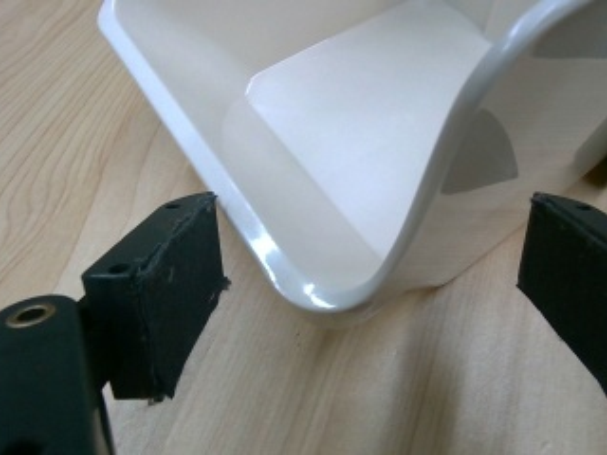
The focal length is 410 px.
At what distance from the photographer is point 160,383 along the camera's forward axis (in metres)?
0.078

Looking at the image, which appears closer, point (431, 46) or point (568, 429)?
point (568, 429)

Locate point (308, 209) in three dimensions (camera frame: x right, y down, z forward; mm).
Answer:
(2, -7, 157)

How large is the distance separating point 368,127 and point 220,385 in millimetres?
119

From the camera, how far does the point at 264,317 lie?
14.3 centimetres

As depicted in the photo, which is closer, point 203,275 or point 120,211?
point 203,275

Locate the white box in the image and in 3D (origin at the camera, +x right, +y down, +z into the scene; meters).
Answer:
[368,181], at (0.027, -0.019, 0.168)

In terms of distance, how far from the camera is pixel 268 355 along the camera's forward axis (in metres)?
0.136

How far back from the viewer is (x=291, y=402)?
0.422 feet

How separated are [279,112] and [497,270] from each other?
11.6cm

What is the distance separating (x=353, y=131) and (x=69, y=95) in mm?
137

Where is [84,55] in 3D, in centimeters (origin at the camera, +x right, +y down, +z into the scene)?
(-11.1, -8.7, 22.0)

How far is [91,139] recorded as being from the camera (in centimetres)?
19.1

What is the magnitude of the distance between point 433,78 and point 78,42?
0.184 meters

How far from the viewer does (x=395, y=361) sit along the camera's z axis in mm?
131

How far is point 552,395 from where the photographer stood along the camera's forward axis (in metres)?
0.121

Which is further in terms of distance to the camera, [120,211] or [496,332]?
[120,211]

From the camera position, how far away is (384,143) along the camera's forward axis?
176mm
